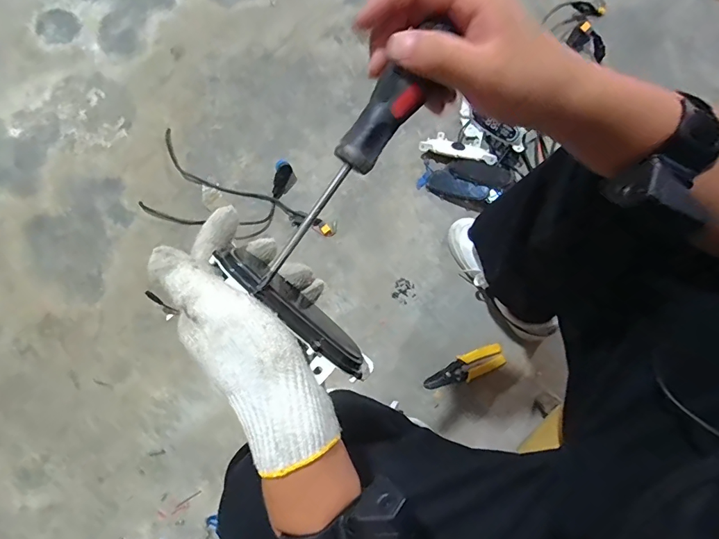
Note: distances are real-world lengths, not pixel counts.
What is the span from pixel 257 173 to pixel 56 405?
61.0cm

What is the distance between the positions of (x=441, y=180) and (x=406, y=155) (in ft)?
0.333

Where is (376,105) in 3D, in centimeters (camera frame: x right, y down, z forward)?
(1.1, -10.1, 25.8)

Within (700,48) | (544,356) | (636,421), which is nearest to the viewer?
(636,421)

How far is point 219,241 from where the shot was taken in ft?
0.981

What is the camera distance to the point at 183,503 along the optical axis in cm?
79.6

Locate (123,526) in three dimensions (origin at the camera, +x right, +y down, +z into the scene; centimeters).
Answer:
(-44.4, 48.3, 78.9)

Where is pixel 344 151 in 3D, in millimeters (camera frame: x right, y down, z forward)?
(-9, -73, 259)

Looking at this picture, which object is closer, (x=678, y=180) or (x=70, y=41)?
(x=678, y=180)

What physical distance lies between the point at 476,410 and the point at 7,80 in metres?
1.239

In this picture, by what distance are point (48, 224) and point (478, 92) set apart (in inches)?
38.62

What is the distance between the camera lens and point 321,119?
35.73 inches

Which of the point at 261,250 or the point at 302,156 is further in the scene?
the point at 302,156

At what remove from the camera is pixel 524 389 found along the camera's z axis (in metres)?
0.810

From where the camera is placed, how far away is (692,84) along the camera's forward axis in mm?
954

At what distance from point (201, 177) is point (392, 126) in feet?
2.406

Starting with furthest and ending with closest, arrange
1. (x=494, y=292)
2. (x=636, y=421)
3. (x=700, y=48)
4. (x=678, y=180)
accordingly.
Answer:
(x=700, y=48) → (x=494, y=292) → (x=636, y=421) → (x=678, y=180)

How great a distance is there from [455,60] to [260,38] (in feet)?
2.804

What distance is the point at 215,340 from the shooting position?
9.99 inches

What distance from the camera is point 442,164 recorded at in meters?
0.887

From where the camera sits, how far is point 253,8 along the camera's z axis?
0.935 m

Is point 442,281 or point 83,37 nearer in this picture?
point 442,281

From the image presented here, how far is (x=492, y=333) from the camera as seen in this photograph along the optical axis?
0.832 m
